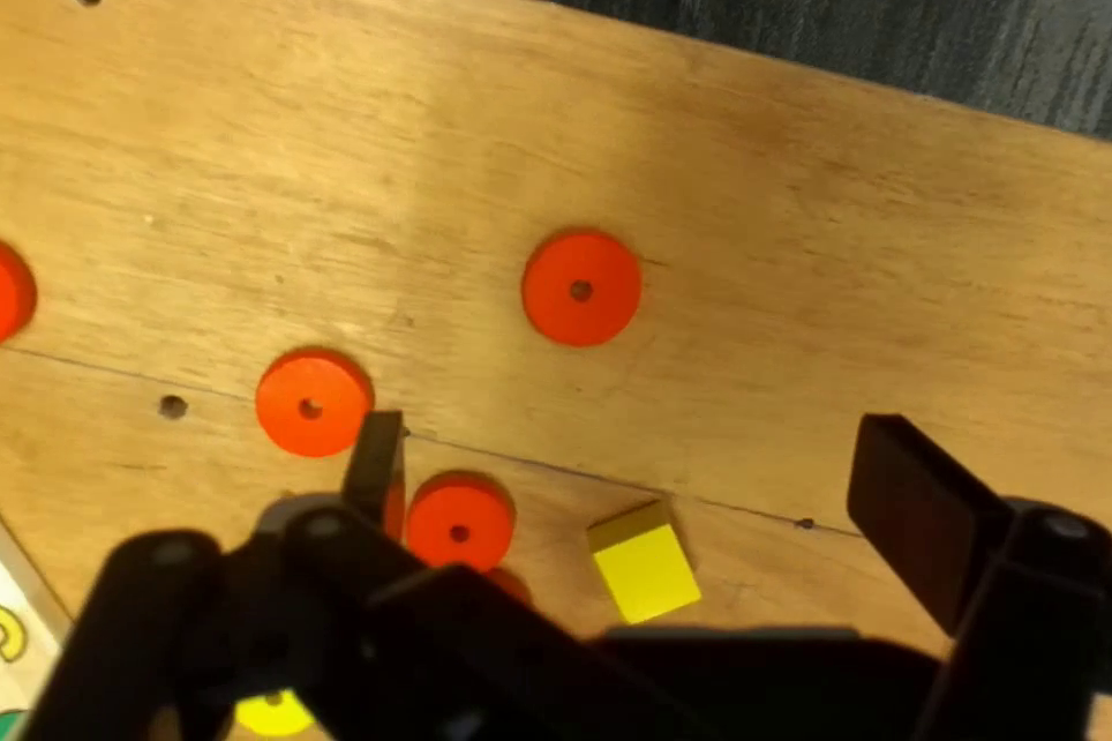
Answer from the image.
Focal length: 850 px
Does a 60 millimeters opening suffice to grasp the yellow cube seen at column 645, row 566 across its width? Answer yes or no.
yes
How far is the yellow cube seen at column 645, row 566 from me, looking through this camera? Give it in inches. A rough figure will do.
11 inches
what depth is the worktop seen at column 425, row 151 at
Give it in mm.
255 millimeters
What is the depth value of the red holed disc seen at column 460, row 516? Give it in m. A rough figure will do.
0.28 meters
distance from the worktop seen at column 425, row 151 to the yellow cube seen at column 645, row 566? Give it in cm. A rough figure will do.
15 centimeters
